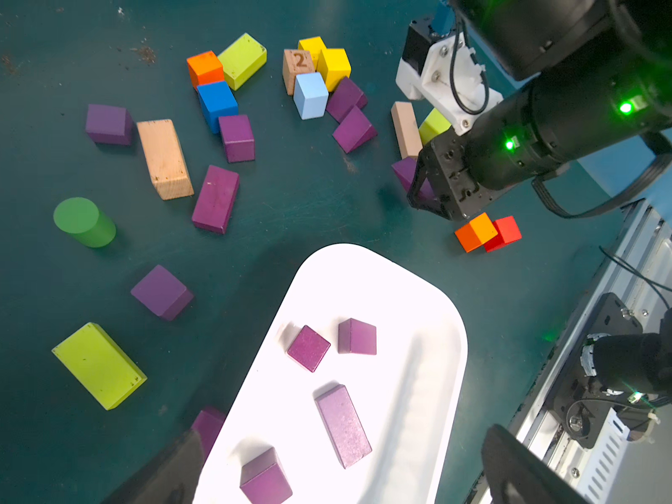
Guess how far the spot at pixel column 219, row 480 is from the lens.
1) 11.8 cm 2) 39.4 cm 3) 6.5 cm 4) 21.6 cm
4) 21.6 cm
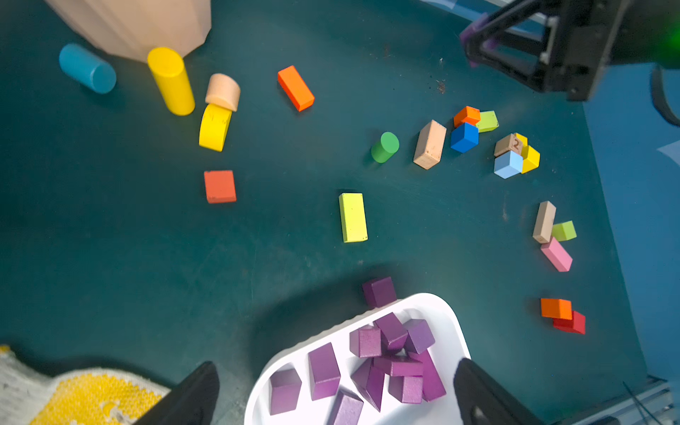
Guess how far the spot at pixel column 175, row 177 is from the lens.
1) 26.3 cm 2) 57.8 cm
1) 26.3 cm
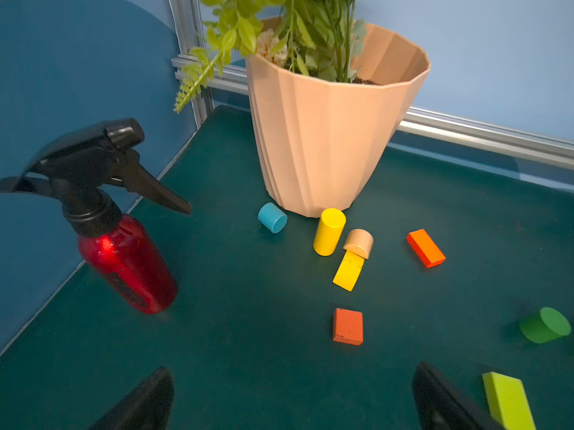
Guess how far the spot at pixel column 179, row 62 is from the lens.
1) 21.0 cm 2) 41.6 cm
2) 41.6 cm
